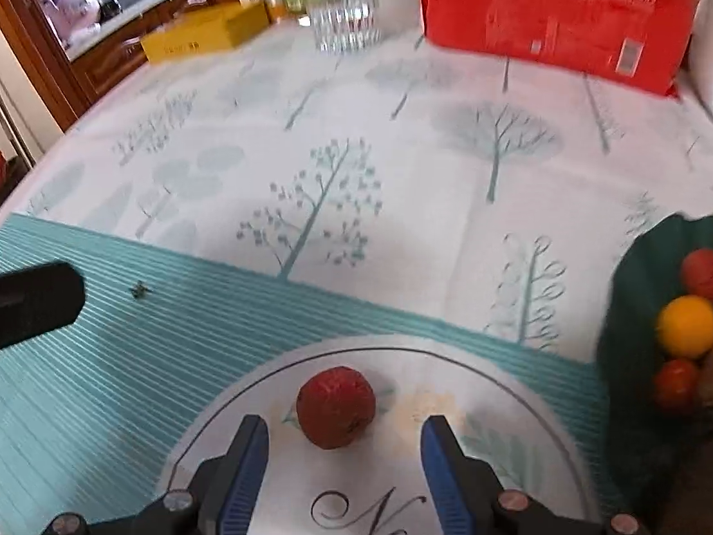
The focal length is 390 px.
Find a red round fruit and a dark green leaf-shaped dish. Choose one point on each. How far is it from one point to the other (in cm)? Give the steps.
Red round fruit: at (336, 407), depth ≈ 14.4 cm
Dark green leaf-shaped dish: at (632, 279), depth ≈ 15.1 cm
Offset in the image plane ≈ 15.0 cm
Depth offset = 15.1 − 14.4 = 0.7 cm
Distance = √(offset in the image plane² + depth offset²) = √(15.0² + 0.7²) = 15.0 cm
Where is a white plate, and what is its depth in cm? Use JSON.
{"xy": [536, 427], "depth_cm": 15.2}
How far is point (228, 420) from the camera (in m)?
0.176
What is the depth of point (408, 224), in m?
0.216
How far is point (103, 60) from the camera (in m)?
0.942
